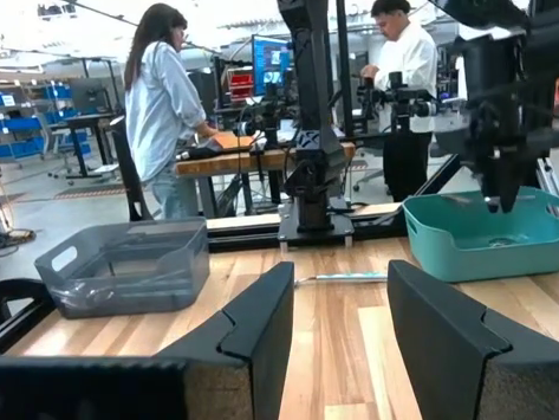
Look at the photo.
Query: Need depth of the point at 168,168 from the camera. Round it.
Result: ~6 feet
Query: How much distance separates the camera from the point at 110,205? Round it.
Result: ~14 feet
Query: Quick sanity check: the point at 85,51 more than 8.6 feet out from the camera? Write 1 for yes and 0 for no.
Result: 1
Query: If I'm looking through this camera, how far away is the point at 23,183? Round it.
Result: ~18 feet
Query: i need the depth for the point at 1,96
Round it.
Result: ~16 feet
Query: The point at 330,356 closer than 3 feet to the lens? Write 1 for yes and 0 for no.
Result: 1
Query: Is distance camera to the point at 546,136 smaller than 0.9 feet? Write 1 for yes and 0 for no.
Result: 0
